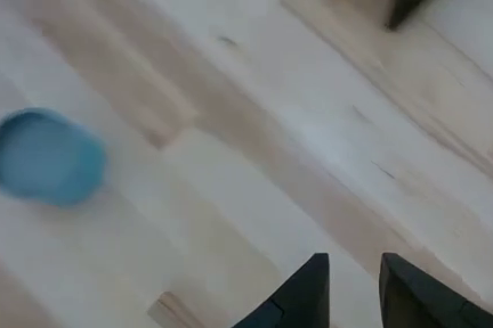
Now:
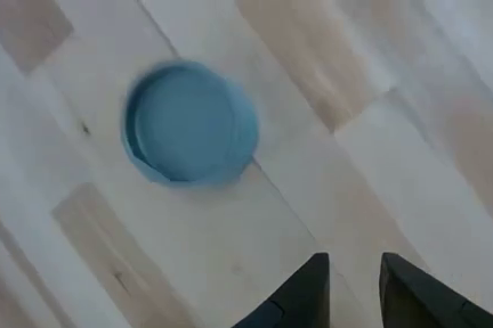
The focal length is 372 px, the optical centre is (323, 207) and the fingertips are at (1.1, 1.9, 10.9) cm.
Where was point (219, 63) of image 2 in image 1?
[68, 110]
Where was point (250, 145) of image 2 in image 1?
[97, 167]
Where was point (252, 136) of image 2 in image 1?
[98, 160]
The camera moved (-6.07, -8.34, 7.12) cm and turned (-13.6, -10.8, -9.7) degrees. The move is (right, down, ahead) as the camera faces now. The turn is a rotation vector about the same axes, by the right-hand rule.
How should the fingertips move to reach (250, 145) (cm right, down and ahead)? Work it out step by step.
In image 1: (97, 167)
Lens distortion: small
Corrected for the turn = (97, 167) rotated by (13.6, 10.8, 9.7) degrees = (190, 50)
Disparity in y = 50 - 145 = -95 px
Pixels from centre = 50 - 207 = -157 px
Depth = (focal length · move down - pixels from centre · move ahead) / disparity = (372 · (-8.34) - (-157) · 7.12) / (-95) = (-3102.48 - (-1117.84)) / (-95) = -1984.64 / (-95) = 20.9 cm
Right of the camera = (x - centre x) · depth / focal length = (250 - 323) · 20.9 / 372 = -4.1 cm
Down from the camera = (y - centre y) · depth / focal length = (145 - 207) · 20.9 / 372 = -3.5 cm
From the fingertips = (right, down, depth) - fingertips = (-4.1, -3.5, 20.9) - (1.1, 1.9, 10.9) = (-5.2, -5.4, 10.0) cm
If I closed now, would that point be between the fingertips? no
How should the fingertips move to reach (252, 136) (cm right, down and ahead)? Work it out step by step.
In image 1: (98, 160)
Lens distortion: small
Corrected for the turn = (98, 160) rotated by (13.6, 10.8, 9.7) degrees = (191, 43)
Disparity in y = 43 - 136 = -93 px
Pixels from centre = 43 - 207 = -164 px
Depth = (focal length · move down - pixels from centre · move ahead) / disparity = (372 · (-8.34) - (-164) · 7.12) / (-93) = (-3102.48 - (-1167.68)) / (-93) = -1934.8 / (-93) = 20.8 cm
Right of the camera = (x - centre x) · depth / focal length = (252 - 323) · 20.8 / 372 = -4.0 cm
Down from the camera = (y - centre y) · depth / focal length = (136 - 207) · 20.8 / 372 = -4.0 cm
From the fingertips = (right, down, depth) - fingertips = (-4.0, -4.0, 20.8) - (1.1, 1.9, 10.9) = (-5.1, -5.9, 9.9) cm
If I closed now, would that point be between the fingertips? no
